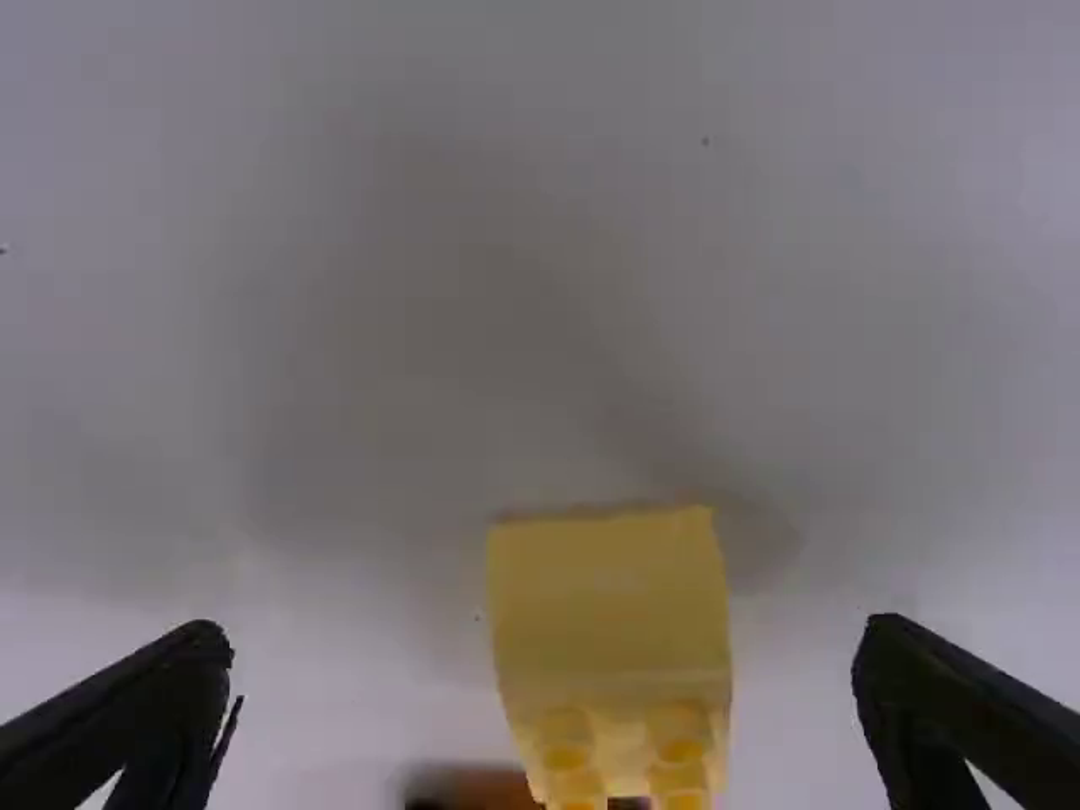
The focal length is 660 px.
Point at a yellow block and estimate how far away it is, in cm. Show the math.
Location: (604, 603)
Opposite edges: (496, 669), (730, 655)
Size in the image = √((730 - 496)² + (669 - 655)²) = 234 px
Real size ≈ 3.1 cm
Depth = focal length × real size / size in the image = 660 × 3.1 / 234 = 8.7 cm
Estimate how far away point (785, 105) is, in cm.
6.4
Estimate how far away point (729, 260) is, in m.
0.07
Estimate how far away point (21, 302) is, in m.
0.08
